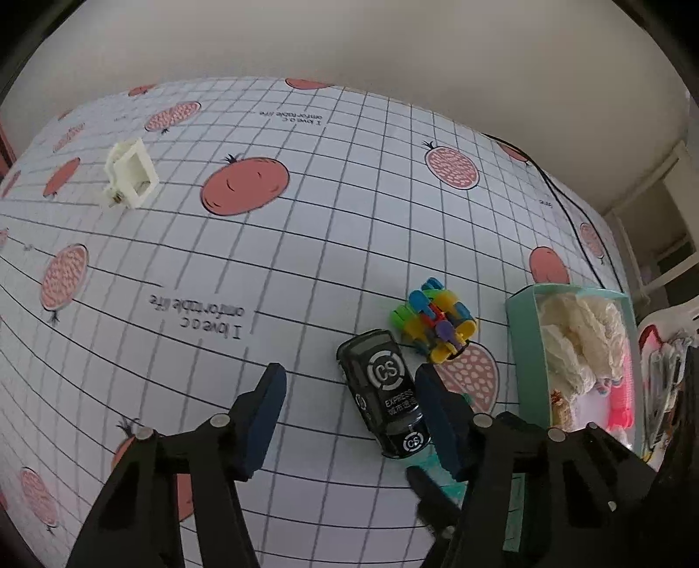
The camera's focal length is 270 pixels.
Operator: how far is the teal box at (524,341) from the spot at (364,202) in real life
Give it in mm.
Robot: A straight line from the spot at (364,202) to the teal box at (524,341) would be 157 mm long.
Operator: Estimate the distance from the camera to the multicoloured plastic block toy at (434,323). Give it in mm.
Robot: The picture puts the multicoloured plastic block toy at (434,323) at a depth of 131 mm.
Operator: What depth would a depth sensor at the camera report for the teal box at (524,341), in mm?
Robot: The camera is separated from the teal box at (524,341) by 160 mm.
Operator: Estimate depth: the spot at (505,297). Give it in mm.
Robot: The spot at (505,297) has a depth from the camera of 188 mm.
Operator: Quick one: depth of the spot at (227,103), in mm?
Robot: The z-distance from the camera to the spot at (227,103) is 223 mm.
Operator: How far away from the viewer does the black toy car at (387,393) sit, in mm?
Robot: The black toy car at (387,393) sits 125 mm from the camera.
